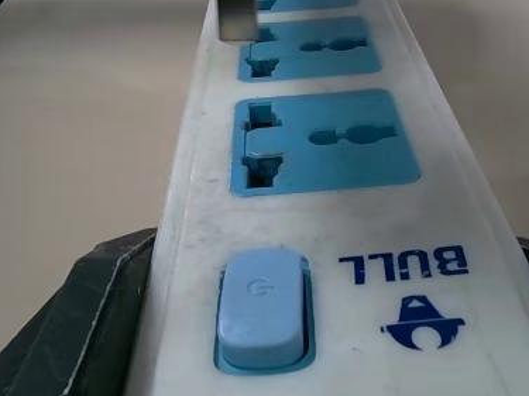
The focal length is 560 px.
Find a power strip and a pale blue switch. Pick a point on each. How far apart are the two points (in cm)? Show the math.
Power strip: pixel (350, 329), depth ~ 6.7 cm
Pale blue switch: pixel (261, 326), depth ~ 6.5 cm
Offset in the image plane ~ 1.1 cm
Depth offset = 6.7 - 6.5 = 0.2 cm
Total distance = sqrt(offset in the image plane**2 + depth offset**2) = sqrt(1.1**2 + 0.2**2) = 1.1 cm
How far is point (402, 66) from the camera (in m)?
0.117
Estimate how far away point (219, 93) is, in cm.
11.4
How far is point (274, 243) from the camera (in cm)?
7.8
